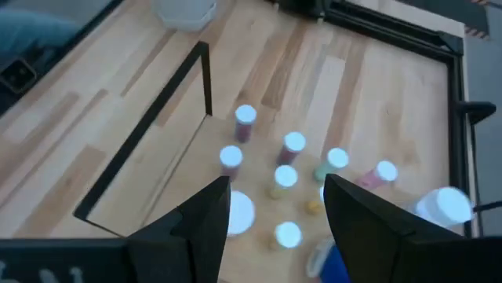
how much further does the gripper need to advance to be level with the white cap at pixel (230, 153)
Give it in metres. 0.181 m.
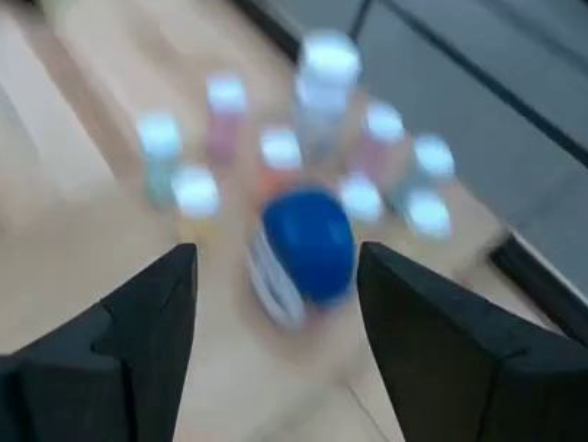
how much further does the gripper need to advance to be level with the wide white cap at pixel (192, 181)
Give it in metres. 0.172 m.
